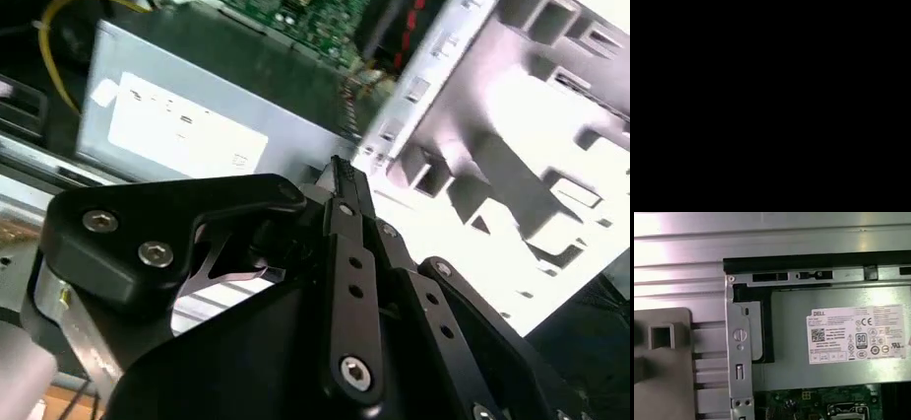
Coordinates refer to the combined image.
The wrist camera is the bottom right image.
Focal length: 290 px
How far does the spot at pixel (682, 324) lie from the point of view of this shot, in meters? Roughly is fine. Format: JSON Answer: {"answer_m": 0.37}
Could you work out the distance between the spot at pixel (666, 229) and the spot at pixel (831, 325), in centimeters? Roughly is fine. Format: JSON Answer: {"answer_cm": 27}
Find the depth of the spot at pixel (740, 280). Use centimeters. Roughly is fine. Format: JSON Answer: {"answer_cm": 21}
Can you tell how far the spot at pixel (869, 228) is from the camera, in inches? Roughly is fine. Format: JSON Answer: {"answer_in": 15}
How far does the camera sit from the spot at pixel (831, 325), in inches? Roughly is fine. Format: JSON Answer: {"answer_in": 9}
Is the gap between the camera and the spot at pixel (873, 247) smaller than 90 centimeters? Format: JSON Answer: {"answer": true}
